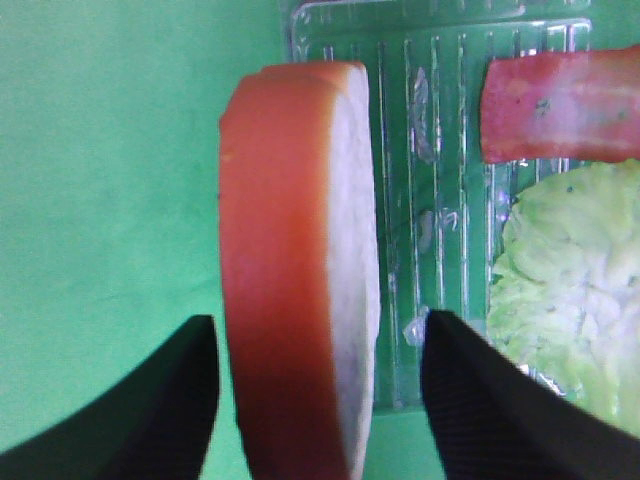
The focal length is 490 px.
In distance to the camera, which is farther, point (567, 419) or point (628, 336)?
point (628, 336)

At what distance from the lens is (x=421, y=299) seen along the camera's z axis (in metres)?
0.228

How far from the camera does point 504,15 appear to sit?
20.1 cm

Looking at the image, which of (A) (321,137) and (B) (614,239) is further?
(B) (614,239)

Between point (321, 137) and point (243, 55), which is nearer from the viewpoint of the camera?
point (321, 137)

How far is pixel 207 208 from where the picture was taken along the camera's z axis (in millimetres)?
213

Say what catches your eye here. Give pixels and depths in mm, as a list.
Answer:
- bacon strip [560,105]: 209 mm
- slice [300,270]: 77 mm

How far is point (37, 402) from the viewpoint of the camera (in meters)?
0.230

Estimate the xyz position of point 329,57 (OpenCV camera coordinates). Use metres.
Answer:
(0.005, -0.065, 0.200)

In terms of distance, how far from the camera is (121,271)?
0.714 ft

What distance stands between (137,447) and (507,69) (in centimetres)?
19.1

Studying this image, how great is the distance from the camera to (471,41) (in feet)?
0.667

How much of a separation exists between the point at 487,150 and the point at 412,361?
4.07 inches

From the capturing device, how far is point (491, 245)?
8.80 inches

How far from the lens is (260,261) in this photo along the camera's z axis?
7.8cm

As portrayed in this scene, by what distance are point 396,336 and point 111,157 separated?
0.488 ft

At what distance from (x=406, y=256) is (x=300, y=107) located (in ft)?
0.489

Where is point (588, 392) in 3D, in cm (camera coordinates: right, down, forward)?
(12.0, 7.8, 22.1)
